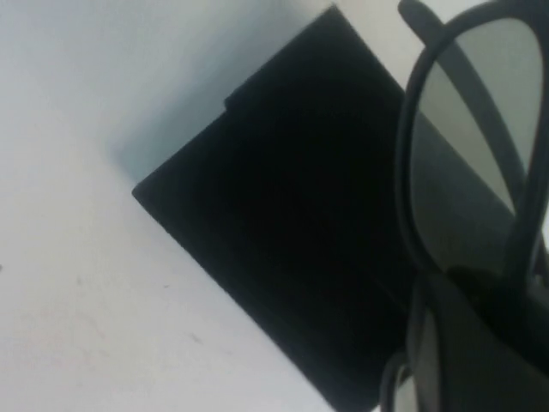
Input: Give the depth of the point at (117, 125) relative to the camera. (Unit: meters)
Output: The depth is 0.292 meters.
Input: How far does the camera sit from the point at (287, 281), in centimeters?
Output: About 27.1 centimeters.
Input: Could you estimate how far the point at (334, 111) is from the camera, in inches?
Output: The depth is 10.3 inches.
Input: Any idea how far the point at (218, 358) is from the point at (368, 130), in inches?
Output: That's roughly 5.9 inches.
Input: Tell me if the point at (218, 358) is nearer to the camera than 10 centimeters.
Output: no
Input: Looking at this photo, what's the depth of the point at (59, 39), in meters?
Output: The point at (59, 39) sits about 0.292 meters away.
